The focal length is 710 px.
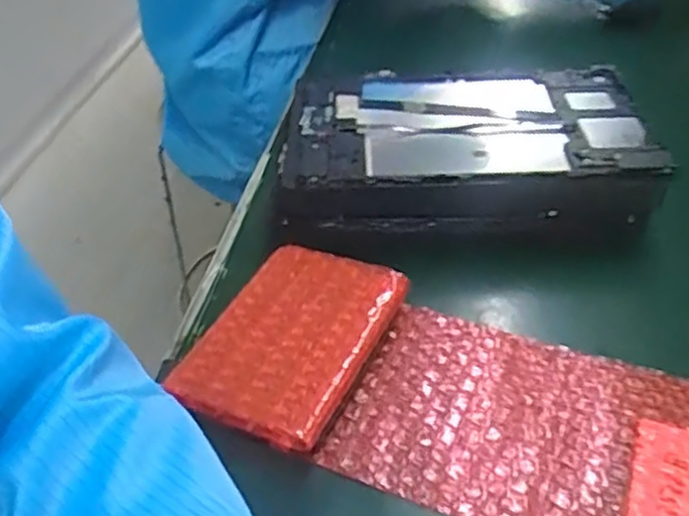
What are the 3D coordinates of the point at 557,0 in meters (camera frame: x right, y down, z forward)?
(0.211, -0.256, 0.702)

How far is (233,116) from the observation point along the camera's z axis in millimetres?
926

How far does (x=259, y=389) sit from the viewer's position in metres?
0.370

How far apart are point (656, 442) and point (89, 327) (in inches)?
11.00

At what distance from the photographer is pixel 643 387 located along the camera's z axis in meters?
0.376

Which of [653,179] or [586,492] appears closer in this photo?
[586,492]

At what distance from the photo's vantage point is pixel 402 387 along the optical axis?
1.259ft

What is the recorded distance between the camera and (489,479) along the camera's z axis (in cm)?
34.5

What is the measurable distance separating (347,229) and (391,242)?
2.9 cm

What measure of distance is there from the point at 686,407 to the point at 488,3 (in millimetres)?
487

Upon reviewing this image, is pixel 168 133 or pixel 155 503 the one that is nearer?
pixel 155 503

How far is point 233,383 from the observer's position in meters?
0.375

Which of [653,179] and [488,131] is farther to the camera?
[488,131]

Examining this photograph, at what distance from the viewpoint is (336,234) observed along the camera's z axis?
1.505 ft

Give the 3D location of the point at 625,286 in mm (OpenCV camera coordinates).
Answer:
(182, 18, 457)

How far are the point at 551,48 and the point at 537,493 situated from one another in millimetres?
521

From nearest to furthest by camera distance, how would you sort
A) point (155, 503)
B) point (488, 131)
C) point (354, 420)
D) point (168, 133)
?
point (155, 503) → point (354, 420) → point (488, 131) → point (168, 133)

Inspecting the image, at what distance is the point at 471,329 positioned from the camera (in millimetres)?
411

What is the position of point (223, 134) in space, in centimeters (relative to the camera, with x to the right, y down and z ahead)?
(-16.3, -16.8, 95.8)

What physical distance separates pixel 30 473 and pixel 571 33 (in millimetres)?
652

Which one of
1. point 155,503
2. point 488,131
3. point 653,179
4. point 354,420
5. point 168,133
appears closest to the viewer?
point 155,503

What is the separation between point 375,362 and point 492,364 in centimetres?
6.5

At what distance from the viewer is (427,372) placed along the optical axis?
0.391m
